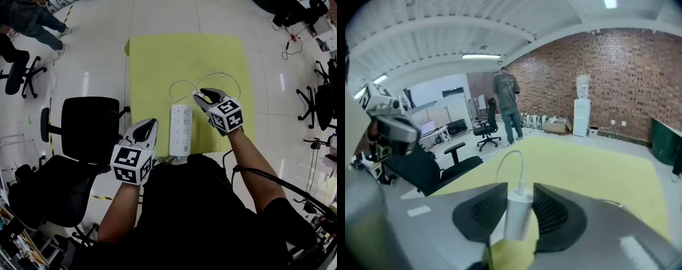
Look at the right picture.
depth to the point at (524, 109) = 3.30 meters
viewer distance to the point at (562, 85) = 1.95 meters
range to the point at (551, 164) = 0.29 meters
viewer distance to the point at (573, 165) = 0.26 meters
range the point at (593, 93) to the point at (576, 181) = 2.25 meters
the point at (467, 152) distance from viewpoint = 2.17 meters
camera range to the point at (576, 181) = 0.20 meters
